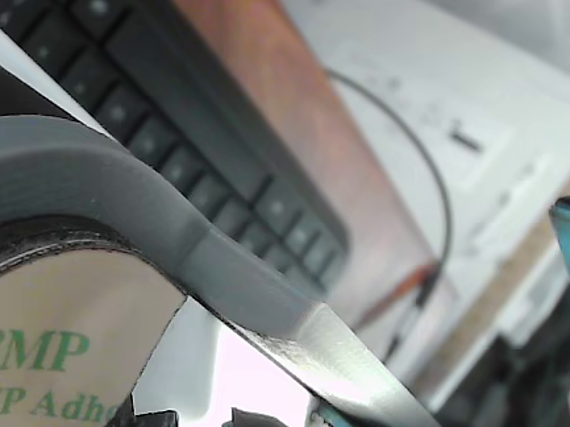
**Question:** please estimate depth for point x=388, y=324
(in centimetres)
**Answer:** about 90.7 centimetres

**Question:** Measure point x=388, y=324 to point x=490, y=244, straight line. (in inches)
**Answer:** about 26.4 inches

